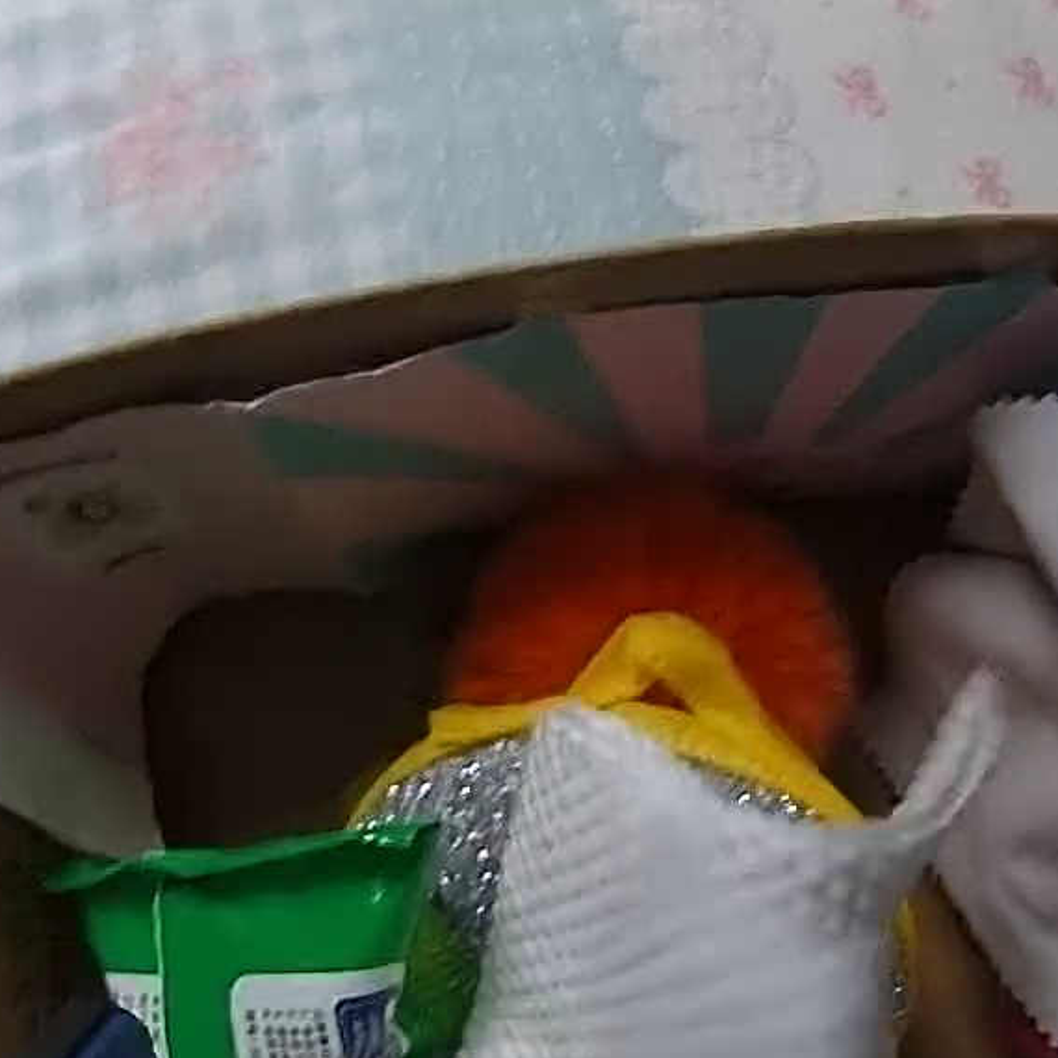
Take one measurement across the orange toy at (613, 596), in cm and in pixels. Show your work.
Physical size ≈ 6.2 cm
Opposite edges: (479, 576), (844, 631)
Size in pixels = √((844 - 479)² + (631 - 576)²) = 369 px
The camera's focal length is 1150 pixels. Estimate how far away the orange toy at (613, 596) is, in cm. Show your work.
Depth = focal length × physical size / size in pixels = 1150 × 6.2 / 369 = 19.3 cm
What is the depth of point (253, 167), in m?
0.239
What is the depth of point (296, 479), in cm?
17.3
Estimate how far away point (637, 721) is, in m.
0.174
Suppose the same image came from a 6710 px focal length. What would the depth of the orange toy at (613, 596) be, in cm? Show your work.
Depth = focal length × physical size / size in pixels = 6710 × 6.2 / 369 = 112.7 cm
